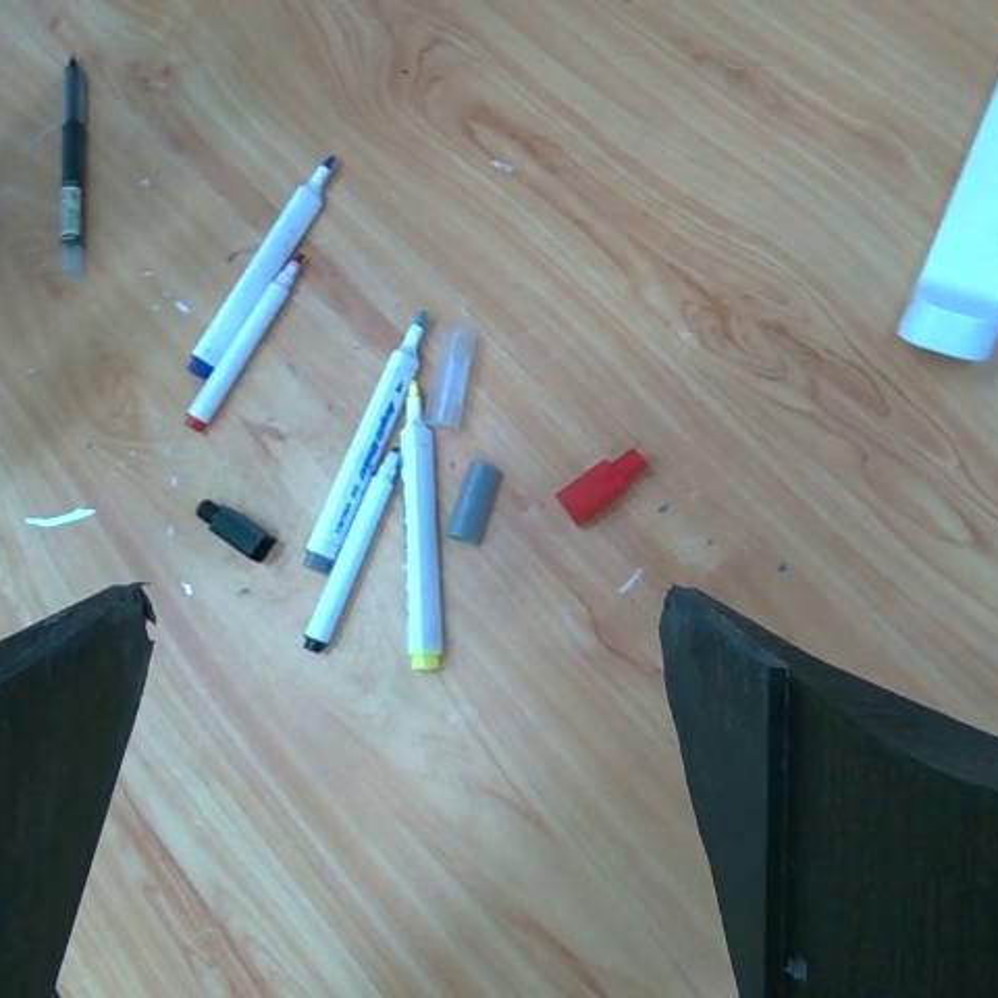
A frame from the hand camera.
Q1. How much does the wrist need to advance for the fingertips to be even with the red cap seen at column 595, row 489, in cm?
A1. about 13 cm

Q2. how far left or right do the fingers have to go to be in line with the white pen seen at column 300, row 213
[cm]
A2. 5 cm left

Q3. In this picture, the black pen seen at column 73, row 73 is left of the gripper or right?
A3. left

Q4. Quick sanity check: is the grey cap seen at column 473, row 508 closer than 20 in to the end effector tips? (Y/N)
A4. Y

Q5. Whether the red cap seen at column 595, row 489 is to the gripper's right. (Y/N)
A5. Y

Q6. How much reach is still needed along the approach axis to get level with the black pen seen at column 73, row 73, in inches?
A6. about 14 in

